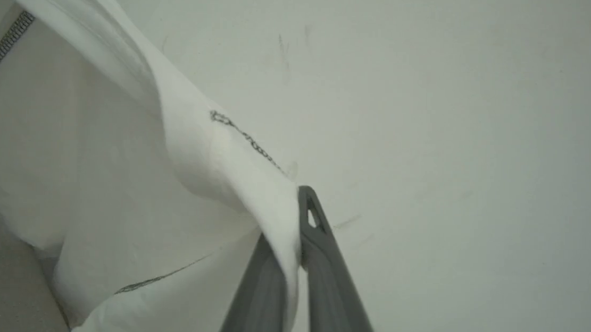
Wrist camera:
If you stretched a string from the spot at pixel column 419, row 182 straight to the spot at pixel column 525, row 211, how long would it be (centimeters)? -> ~6.5 centimeters.
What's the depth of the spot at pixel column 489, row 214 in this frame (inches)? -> ~6.6 inches.
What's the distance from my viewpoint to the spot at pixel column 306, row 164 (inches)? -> ~9.2 inches.
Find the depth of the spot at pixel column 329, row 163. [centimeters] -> ~22.3 centimeters.
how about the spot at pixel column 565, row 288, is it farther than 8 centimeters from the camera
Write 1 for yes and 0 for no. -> 1
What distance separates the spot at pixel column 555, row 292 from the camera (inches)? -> ~5.8 inches.
